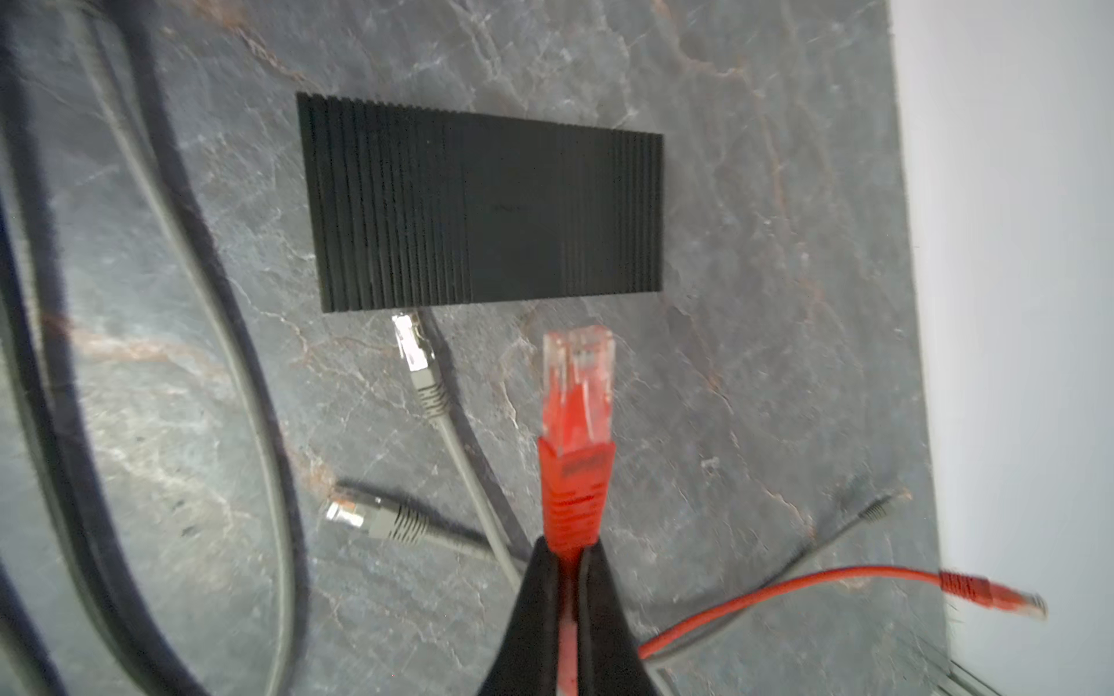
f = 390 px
Q1. Picture-wise, is the red plug at column 576, row 409 up or down from the black ribbed switch at column 482, row 205?
A1. down

Q2. To reach the grey plug at column 409, row 344, which is stationary, would the red plug at column 576, row 409 move closer to the camera or farther from the camera?
A2. farther

Q3. If the gripper picked up the red plug at column 576, row 409, would it bring it closer to the camera or farther from the camera to place it at the black ribbed switch at column 482, row 205?
A3. farther

